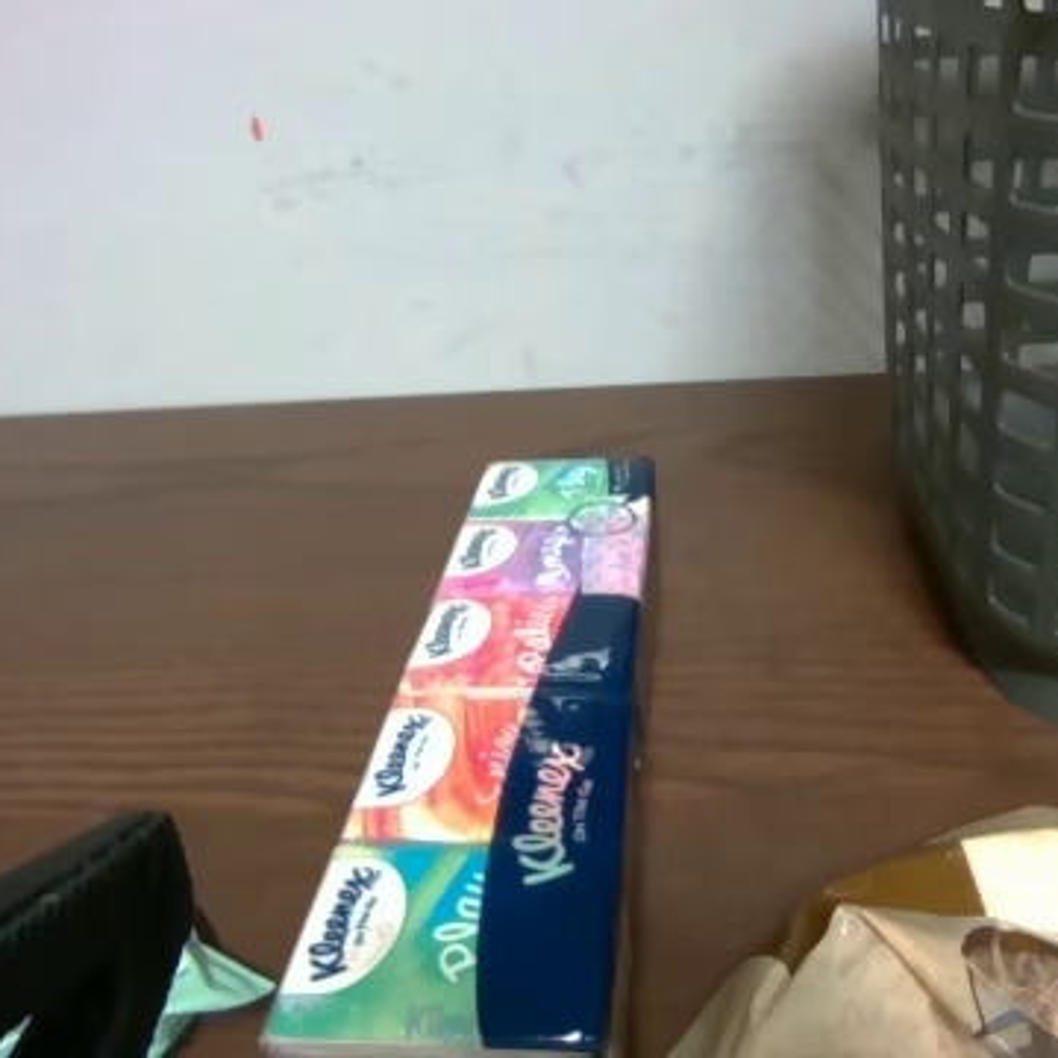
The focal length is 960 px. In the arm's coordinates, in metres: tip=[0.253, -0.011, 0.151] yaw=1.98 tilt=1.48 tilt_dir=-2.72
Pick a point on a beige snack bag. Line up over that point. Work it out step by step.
Beige snack bag: at (968, 941)
Going straight down, the gripper lands: below the picture
Offset right in the picture: about 0.067 m
Offset up in the picture: about 0.066 m
Picture right, in the arm's axes = (cos(yaw), sin(yaw)) = (cos(1.98), sin(1.98)) = (-0.398, 0.917)
Picture up, in the arm's axes = (-sin(yaw), cos(yaw)) = (-0.917, -0.398)
Move = offset right * picture right + offset up * picture up = 0.067 * (-0.398, 0.917) + 0.066 * (-0.917, -0.398) = (-0.087, 0.035) m
Goal = tip + move = (0.253, -0.011) + (-0.087, 0.035) = (0.166, 0.024) m
Length of the move = sqrt((-0.087)^2 + 0.035^2) = 0.094 m
Lined up already (within 0.02 m)? 0.094 >= 0.02, so no
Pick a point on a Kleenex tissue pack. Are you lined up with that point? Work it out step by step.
Kleenex tissue pack: at (501, 768)
Going straight down, the gripper lands: below the picture
Offset right in the picture: about -0.043 m
Offset up in the picture: about 0.124 m
Picture right, in the arm's axes = (cos(yaw), sin(yaw)) = (cos(1.98), sin(1.98)) = (-0.398, 0.917)
Picture up, in the arm's axes = (-sin(yaw), cos(yaw)) = (-0.917, -0.398)
Move = offset right * picture right + offset up * picture up = -0.043 * (-0.398, 0.917) + 0.124 * (-0.917, -0.398) = (-0.097, -0.089) m
Goal = tip + move = (0.253, -0.011) + (-0.097, -0.089) = (0.156, -0.100) m
Length of the move = sqrt((-0.097)^2 + (-0.089)^2) = 0.132 m
Lined up (within 0.02 m)? 0.132 >= 0.02, so no
